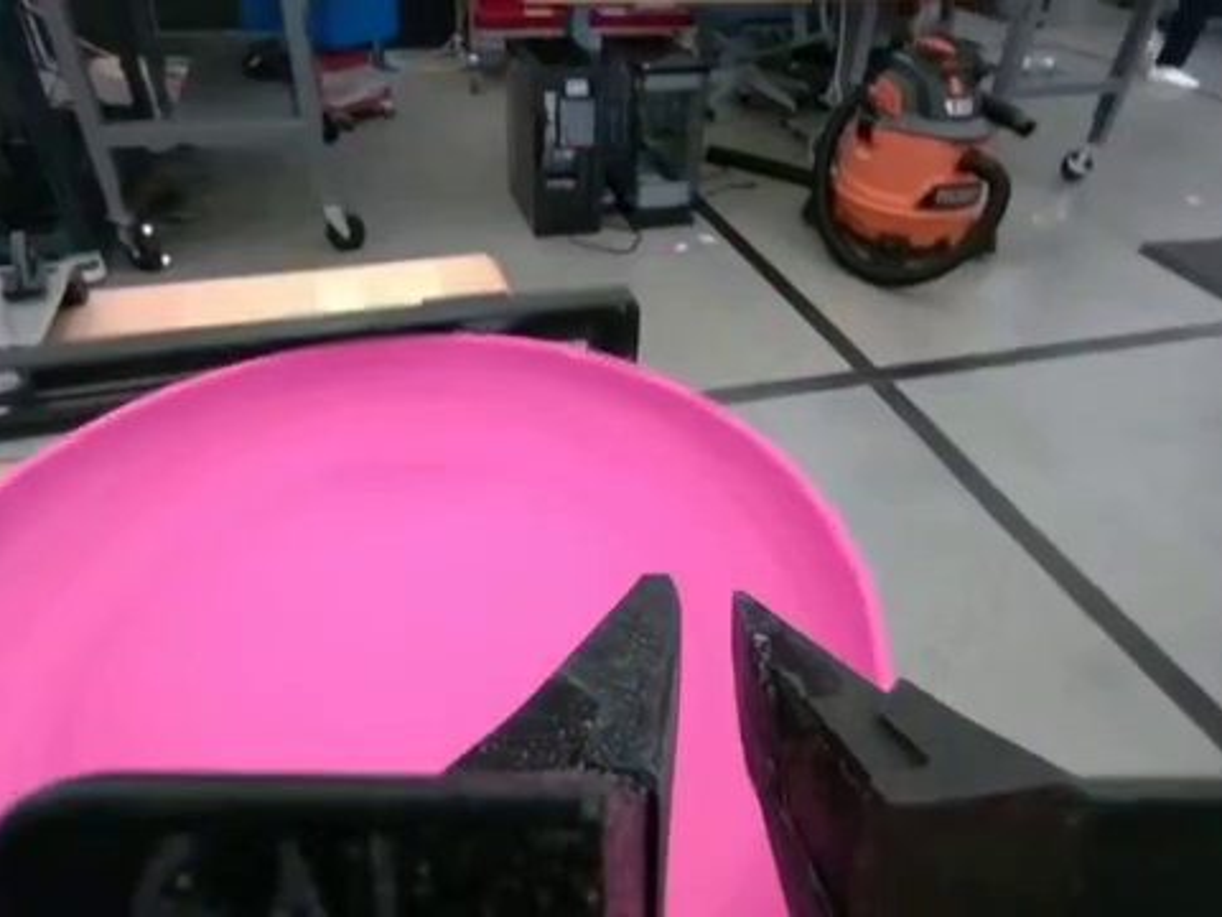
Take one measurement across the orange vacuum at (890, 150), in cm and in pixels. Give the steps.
True span ≈ 61.5 cm
Endpoints: (825, 127), (1009, 193)
Span in the image = sqrt((1009 - 825)^2 + (193 - 127)^2) = 195 px
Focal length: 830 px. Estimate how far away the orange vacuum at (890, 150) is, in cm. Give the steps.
Distance from the camera = focal length * true span / span in the image = 830 * 61.5 / 195 = 261.8 cm
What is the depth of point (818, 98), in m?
3.490
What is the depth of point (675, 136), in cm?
275.5
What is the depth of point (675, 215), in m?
2.845
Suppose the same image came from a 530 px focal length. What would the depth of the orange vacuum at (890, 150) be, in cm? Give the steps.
Distance from the camera = focal length * true span / span in the image = 530 * 61.5 / 195 = 167.2 cm
